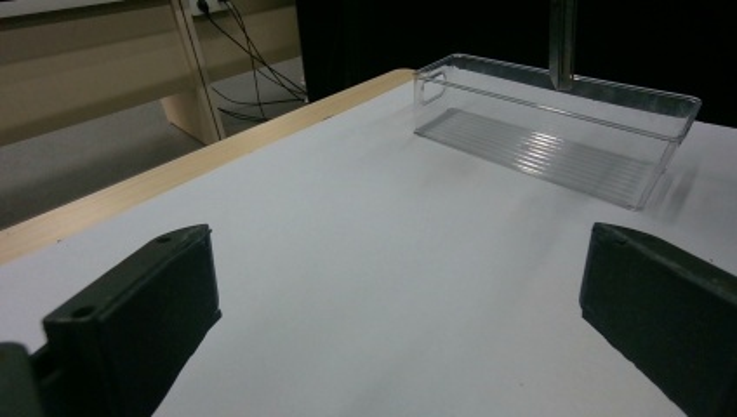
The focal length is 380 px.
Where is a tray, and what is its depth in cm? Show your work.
Position in the image: (661, 112)
Endpoints: (415, 100), (673, 155)
Size in the image = sqrt((673 - 415)^2 + (155 - 100)^2) = 264 px
Physical size: about 25.0 cm
Distance from the camera = focal length * physical size / size in the image = 380 * 25.0 / 264 = 36.0 cm
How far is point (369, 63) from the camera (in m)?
1.50
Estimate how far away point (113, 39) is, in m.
1.32
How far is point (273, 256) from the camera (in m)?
0.31
